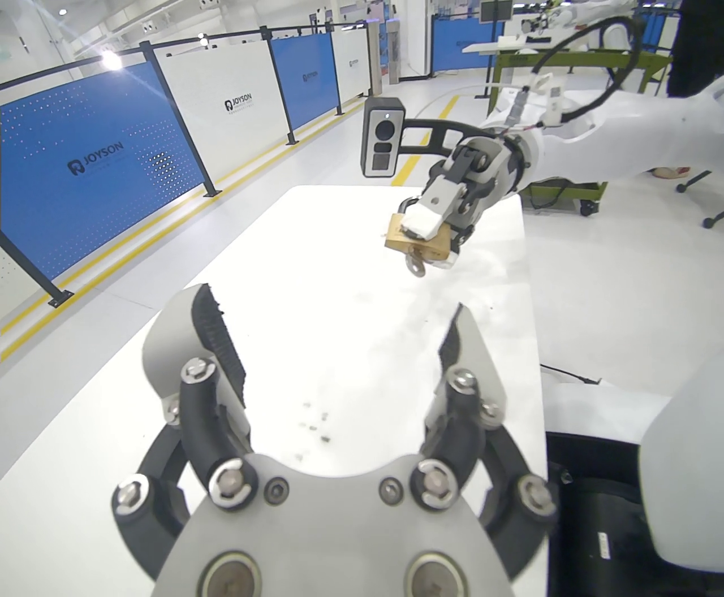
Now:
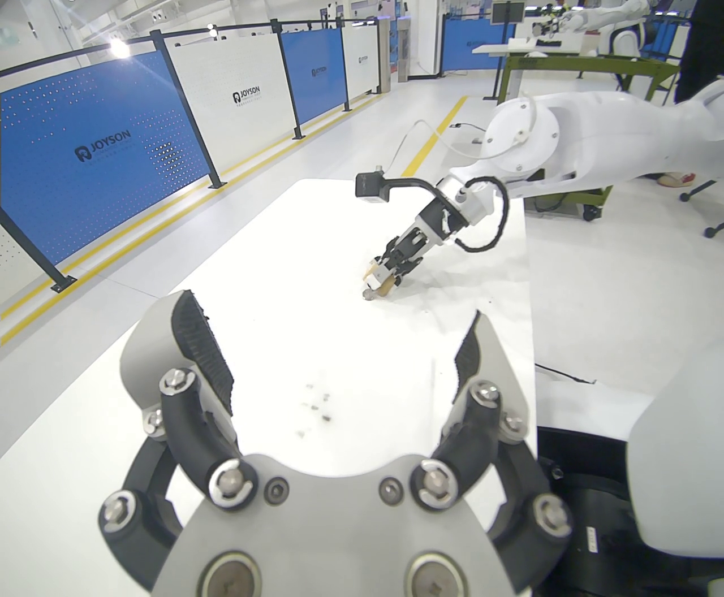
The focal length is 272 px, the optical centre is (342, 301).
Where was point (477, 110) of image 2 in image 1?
[469, 109]
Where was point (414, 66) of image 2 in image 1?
[405, 68]
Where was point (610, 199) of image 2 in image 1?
[606, 194]
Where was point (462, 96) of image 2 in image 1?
[454, 96]
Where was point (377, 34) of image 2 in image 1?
[367, 37]
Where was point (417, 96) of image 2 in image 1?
[408, 98]
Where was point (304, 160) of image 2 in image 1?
[298, 165]
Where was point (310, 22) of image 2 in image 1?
[300, 28]
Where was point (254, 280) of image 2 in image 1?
[248, 293]
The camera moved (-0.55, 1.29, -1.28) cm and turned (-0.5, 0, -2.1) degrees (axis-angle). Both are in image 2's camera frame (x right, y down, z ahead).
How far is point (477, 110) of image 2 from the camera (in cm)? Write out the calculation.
Match in image 1: (469, 109)
Lens distortion: too large to triangulate
Depth ≈ 338.7 cm
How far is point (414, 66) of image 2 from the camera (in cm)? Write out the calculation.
Match in image 1: (405, 68)
Lens distortion: too large to triangulate
Depth ≈ 491.8 cm
